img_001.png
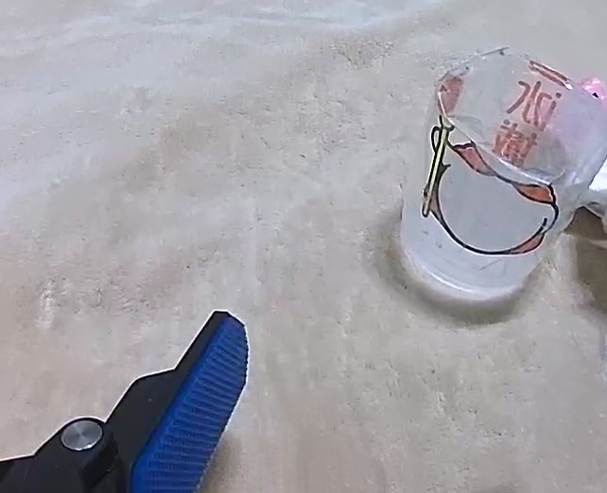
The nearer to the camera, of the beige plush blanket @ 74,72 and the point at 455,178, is the point at 455,178.
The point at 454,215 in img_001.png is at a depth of 7.4 inches.
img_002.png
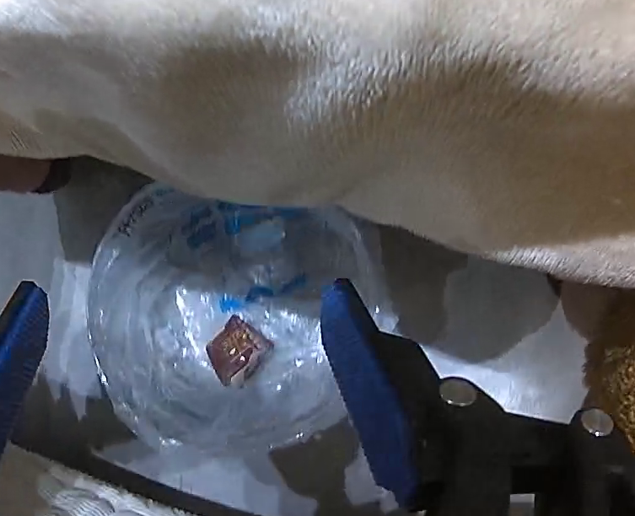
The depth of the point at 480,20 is 3.3 inches.
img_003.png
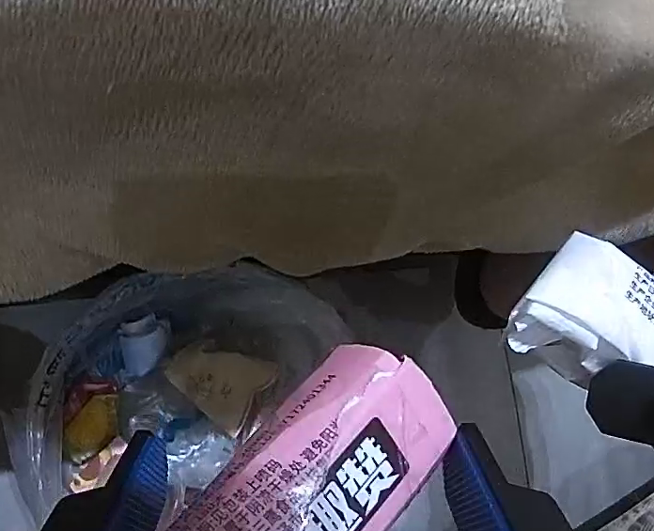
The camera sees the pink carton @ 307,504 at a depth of 3.5 inches.
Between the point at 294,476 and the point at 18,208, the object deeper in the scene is the point at 18,208.
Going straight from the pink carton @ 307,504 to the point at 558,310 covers 2.9 inches.
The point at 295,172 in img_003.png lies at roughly 6.2 inches from the camera.
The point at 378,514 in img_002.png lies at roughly 20.4 inches from the camera.
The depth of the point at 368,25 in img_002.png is 3.5 inches.
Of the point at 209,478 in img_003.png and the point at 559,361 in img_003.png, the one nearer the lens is the point at 559,361 in img_003.png.
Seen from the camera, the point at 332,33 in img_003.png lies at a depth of 4.2 inches.
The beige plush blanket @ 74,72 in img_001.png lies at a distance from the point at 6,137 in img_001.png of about 2.2 inches.
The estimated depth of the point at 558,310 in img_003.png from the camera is 4.9 inches.
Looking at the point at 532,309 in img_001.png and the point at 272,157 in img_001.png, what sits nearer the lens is the point at 532,309 in img_001.png.
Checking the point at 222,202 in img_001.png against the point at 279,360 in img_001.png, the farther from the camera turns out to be the point at 222,202 in img_001.png.
